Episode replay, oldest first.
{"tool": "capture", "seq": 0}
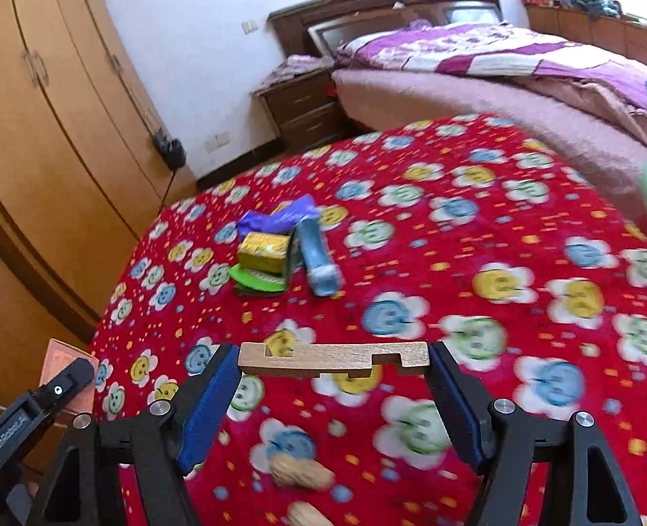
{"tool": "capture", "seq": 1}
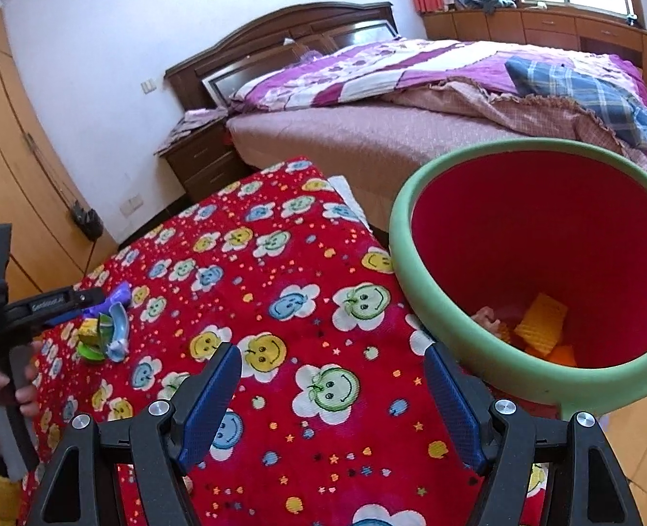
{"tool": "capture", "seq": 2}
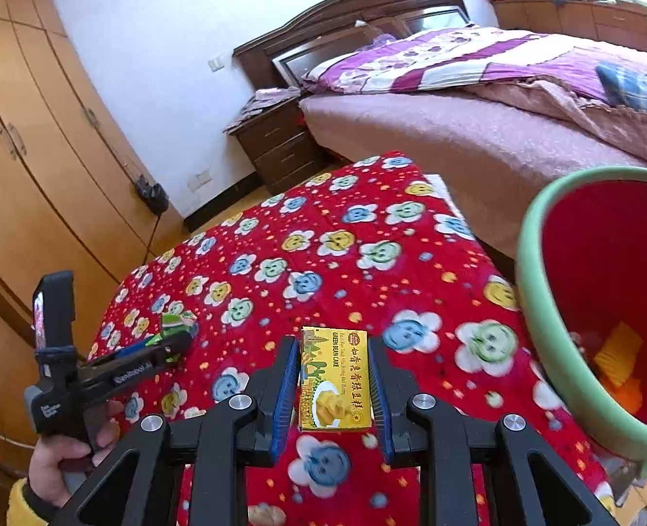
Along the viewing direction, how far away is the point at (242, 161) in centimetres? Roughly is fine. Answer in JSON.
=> {"estimate_cm": 196}
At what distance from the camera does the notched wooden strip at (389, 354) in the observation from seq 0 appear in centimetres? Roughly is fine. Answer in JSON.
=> {"estimate_cm": 11}
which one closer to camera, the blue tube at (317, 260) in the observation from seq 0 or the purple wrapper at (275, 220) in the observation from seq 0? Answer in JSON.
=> {"estimate": "blue tube"}
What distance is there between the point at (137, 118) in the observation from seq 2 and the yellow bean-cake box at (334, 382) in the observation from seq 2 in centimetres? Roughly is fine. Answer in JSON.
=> {"estimate_cm": 215}
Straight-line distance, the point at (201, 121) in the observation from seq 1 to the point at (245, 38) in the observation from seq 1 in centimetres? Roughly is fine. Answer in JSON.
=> {"estimate_cm": 75}
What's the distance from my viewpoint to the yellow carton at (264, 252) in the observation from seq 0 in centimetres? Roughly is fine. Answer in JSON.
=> {"estimate_cm": 23}
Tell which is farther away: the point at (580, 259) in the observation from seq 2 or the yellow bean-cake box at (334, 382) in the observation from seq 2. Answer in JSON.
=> {"estimate": "point at (580, 259) in the observation from seq 2"}
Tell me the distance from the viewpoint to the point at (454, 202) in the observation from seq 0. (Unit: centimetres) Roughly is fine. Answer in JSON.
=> {"estimate_cm": 23}
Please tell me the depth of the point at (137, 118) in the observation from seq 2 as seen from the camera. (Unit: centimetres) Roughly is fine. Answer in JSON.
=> {"estimate_cm": 153}
